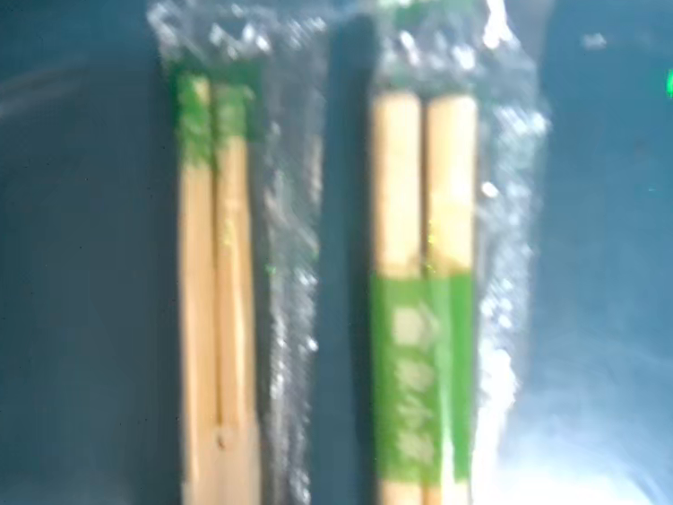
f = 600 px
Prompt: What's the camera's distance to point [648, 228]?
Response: Maybe 8.4 cm.

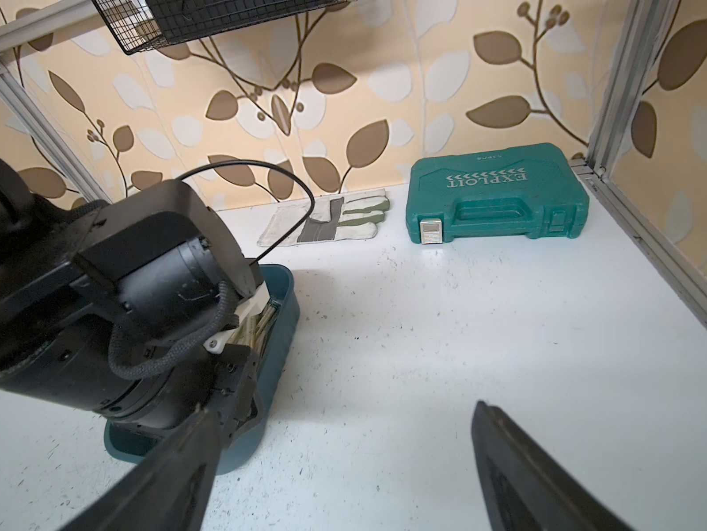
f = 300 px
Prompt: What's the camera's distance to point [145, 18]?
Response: Maybe 41.8 cm.

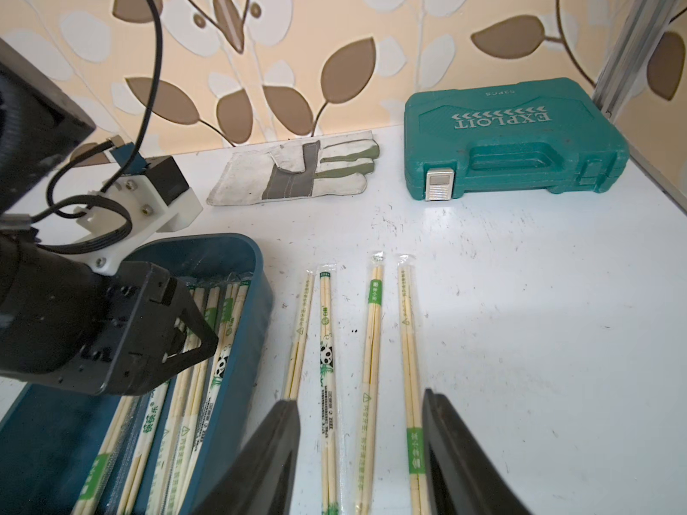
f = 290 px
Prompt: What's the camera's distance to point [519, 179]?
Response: Maybe 33.6 cm.

